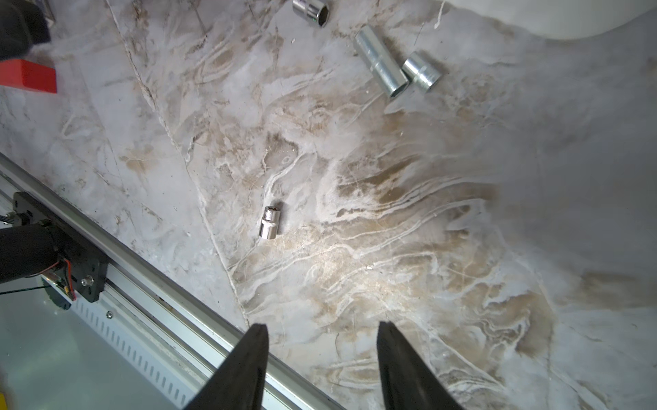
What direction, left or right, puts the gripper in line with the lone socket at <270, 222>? Pretty sure it's left.
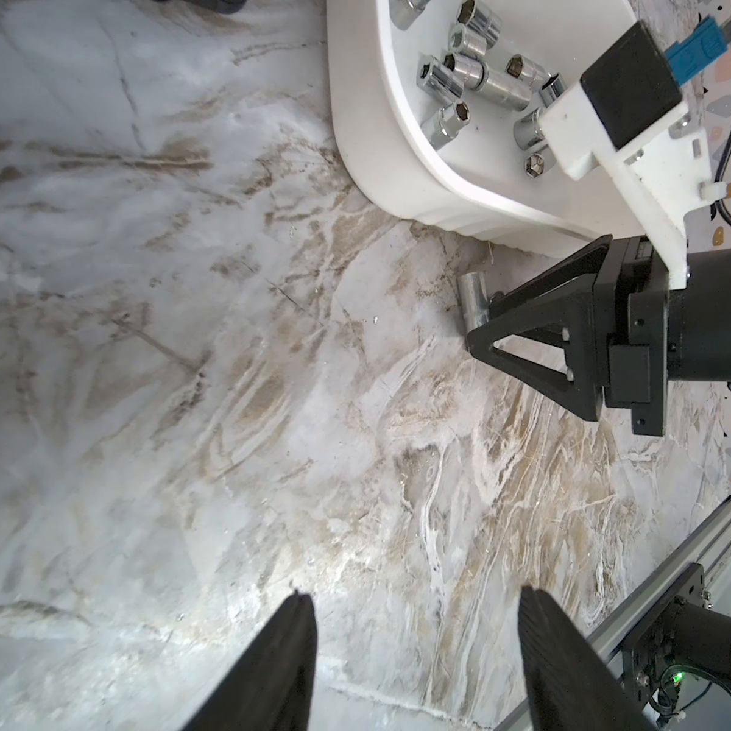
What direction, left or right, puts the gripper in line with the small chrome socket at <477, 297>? Pretty sure it's right.
